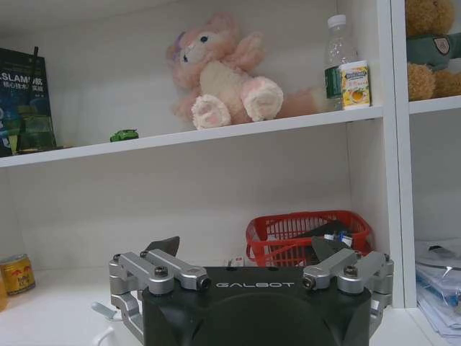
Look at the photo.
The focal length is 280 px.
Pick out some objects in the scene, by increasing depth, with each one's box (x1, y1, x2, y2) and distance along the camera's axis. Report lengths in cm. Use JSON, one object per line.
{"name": "yellow white small box", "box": [339, 61, 370, 110], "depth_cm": 48.1}
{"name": "clear plastic bottle", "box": [325, 14, 358, 110], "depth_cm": 52.6}
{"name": "brown teddy bear", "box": [406, 0, 461, 101], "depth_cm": 54.1}
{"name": "red plastic basket", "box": [246, 210, 371, 267], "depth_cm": 55.6}
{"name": "green toy car", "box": [110, 129, 139, 142], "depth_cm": 57.1}
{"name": "pink plush toy", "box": [167, 13, 324, 129], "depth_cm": 59.8}
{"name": "dark book", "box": [0, 48, 56, 156], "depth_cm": 65.6}
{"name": "gold beverage can", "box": [0, 254, 35, 296], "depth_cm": 70.8}

